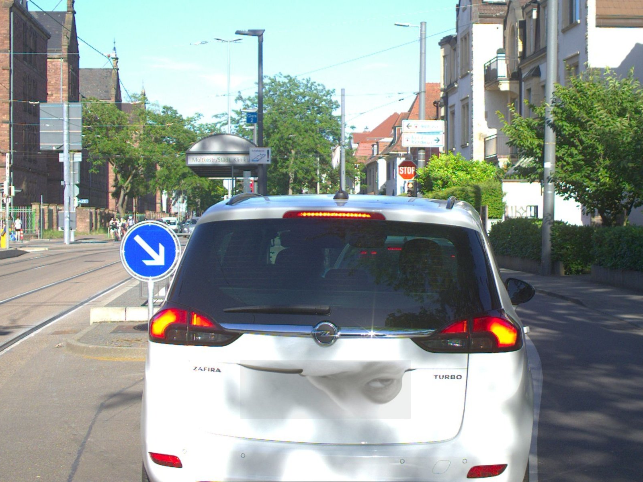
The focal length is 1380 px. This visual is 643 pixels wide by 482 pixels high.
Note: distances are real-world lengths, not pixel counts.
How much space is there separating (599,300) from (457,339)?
65.5 feet

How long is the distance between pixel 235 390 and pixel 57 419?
15.5ft

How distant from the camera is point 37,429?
32.3ft

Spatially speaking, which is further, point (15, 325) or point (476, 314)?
point (15, 325)

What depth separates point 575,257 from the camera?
34146 millimetres

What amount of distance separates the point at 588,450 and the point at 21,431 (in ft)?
13.1

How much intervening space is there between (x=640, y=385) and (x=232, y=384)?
818 centimetres

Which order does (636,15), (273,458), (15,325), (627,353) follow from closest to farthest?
1. (273,458)
2. (627,353)
3. (15,325)
4. (636,15)

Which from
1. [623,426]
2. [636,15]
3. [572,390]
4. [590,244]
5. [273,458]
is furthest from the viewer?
[636,15]

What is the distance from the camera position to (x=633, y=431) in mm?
10390

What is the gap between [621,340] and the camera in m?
18.0

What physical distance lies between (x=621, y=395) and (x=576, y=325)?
793 centimetres

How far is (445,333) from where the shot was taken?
18.7 ft

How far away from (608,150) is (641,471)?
25978 millimetres

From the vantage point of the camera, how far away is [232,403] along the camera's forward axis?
5.90 meters

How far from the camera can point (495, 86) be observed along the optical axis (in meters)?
66.8

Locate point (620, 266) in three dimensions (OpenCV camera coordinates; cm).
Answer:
(642, 53, 2957)

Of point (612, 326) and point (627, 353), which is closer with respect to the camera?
point (627, 353)

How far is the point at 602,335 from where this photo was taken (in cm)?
1872

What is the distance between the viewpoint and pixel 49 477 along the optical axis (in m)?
8.01

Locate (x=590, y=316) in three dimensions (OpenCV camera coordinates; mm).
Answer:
(4294, 1192, 21979)

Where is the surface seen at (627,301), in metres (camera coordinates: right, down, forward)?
(5.55, 1.09, 24.99)

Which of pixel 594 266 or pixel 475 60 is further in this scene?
pixel 475 60
